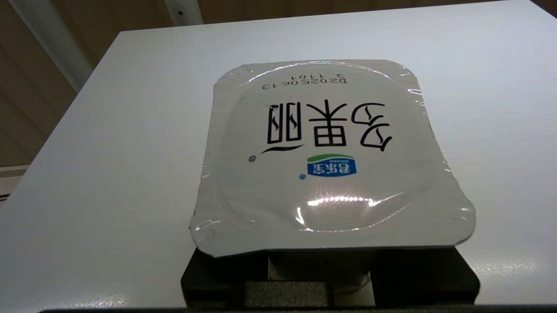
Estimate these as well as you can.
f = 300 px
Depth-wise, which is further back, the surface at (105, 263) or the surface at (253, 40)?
the surface at (253, 40)
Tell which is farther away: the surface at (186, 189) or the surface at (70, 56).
the surface at (70, 56)
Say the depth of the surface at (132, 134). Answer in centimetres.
approx. 18.4 centimeters
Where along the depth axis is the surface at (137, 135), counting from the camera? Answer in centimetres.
approx. 18.2 centimeters
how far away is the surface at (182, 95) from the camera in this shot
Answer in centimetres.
approx. 20.6 centimeters
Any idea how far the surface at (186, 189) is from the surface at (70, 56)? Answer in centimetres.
approx. 30.6 centimeters
